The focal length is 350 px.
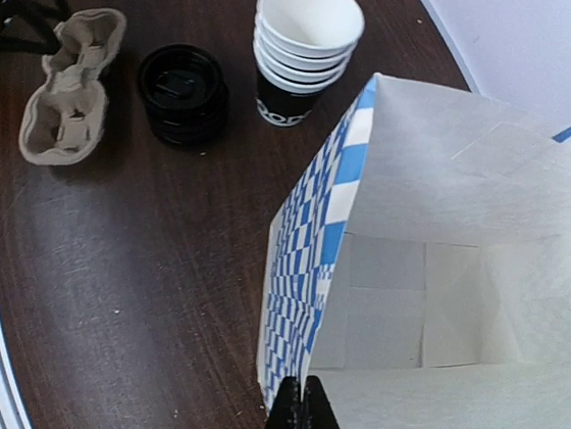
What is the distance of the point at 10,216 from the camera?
0.32 m

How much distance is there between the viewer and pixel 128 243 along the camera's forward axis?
34.1 centimetres

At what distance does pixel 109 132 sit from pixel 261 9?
23.1cm

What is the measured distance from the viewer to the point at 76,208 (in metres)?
0.34

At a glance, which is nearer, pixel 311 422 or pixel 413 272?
pixel 311 422

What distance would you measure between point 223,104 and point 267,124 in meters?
0.07

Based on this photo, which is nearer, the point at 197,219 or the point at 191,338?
the point at 191,338

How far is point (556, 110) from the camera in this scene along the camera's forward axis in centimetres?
36.1

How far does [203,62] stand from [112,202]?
7.07 inches

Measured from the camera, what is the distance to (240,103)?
1.295 ft

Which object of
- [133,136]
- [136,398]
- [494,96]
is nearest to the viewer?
[136,398]

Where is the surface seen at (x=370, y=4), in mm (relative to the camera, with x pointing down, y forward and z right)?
(-333, 470, 134)

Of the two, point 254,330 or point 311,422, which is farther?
point 254,330

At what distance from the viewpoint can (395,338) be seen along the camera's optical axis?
0.34 meters

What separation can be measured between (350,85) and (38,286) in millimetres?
452

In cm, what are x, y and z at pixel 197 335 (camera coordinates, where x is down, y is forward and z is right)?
(12.4, 33.4, -9.1)

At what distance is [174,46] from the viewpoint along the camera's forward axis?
0.33m

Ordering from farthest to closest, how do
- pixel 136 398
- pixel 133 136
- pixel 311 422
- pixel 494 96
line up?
pixel 494 96 > pixel 133 136 > pixel 136 398 > pixel 311 422

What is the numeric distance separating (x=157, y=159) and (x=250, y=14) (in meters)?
0.24

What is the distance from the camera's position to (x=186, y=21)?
41.0cm

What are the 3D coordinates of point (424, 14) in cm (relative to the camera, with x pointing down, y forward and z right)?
(-33.9, 48.9, 23.6)

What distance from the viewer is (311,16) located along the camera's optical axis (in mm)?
263

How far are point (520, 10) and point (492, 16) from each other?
0.180ft
